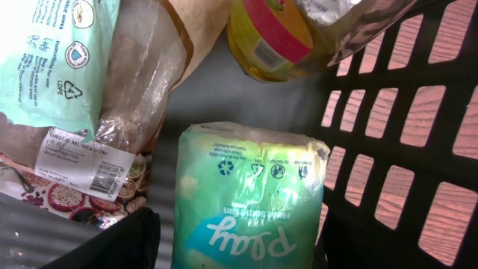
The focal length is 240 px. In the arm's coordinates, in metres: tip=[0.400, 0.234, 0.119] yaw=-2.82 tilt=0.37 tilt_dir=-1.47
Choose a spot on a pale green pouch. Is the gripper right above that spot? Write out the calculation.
Pale green pouch: pixel (55, 31)
Going straight down, the gripper lands at: (237, 220)
Gap right in the image ≈ -0.083 m
Gap up in the image ≈ 0.079 m
Image right, in the arm's axes = (cos(yaw), sin(yaw)) = (cos(-2.82), sin(-2.82)) = (-0.949, -0.316)
Image up, in the arm's axes = (-sin(yaw), cos(yaw)) = (0.316, -0.949)
Move = gap right × image right + gap up × image up = -0.083 × (-0.949, -0.316) + 0.079 × (0.316, -0.949) = (0.104, -0.049) m
Target = tip + move = (0.400, 0.234) + (0.104, -0.049) = (0.504, 0.185) m
Distance to move = √(0.104² + (-0.049)²) = 0.115 m
Lined up (within 0.02 m)? 0.115 ≥ 0.02, so no
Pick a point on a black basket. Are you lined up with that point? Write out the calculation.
Black basket: pixel (372, 240)
Going straight down, the gripper lands at: (237, 220)
Gap right in the image ≈ 0.036 m
Gap up in the image ≈ 0.007 m (as if seen from straight overhead; perspective puts the point's pixel below the landing spot)
Image right, in the arm's axes = (cos(yaw), sin(yaw)) = (cos(-2.82), sin(-2.82)) = (-0.949, -0.316)
Image up, in the arm's axes = (-sin(yaw), cos(yaw)) = (0.316, -0.949)
Move = gap right × image right + gap up × image up = 0.036 × (-0.949, -0.316) + 0.007 × (0.316, -0.949) = (-0.032, -0.018) m
Target = tip + move = (0.400, 0.234) + (-0.032, -0.018) = (0.368, 0.216) m
Distance to move = √((-0.032)² + (-0.018)²) = 0.037 m
Lined up (within 0.02 m)? 0.037 ≥ 0.02, so no
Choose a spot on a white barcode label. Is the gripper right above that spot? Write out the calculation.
White barcode label: pixel (266, 54)
Going straight down, the gripper lands at: (237, 220)
Gap right in the image ≈ 0.016 m
Gap up in the image ≈ 0.071 m
Image right, in the arm's axes = (cos(yaw), sin(yaw)) = (cos(-2.82), sin(-2.82)) = (-0.949, -0.316)
Image up, in the arm's axes = (-sin(yaw), cos(yaw)) = (0.316, -0.949)
Move = gap right × image right + gap up × image up = 0.016 × (-0.949, -0.316) + 0.071 × (0.316, -0.949) = (0.007, -0.072) m
Target = tip + move = (0.400, 0.234) + (0.007, -0.072) = (0.407, 0.162) m
Distance to move = √(0.007² + (-0.072)²) = 0.072 m
Lined up (within 0.02 m)? 0.072 ≥ 0.02, so no
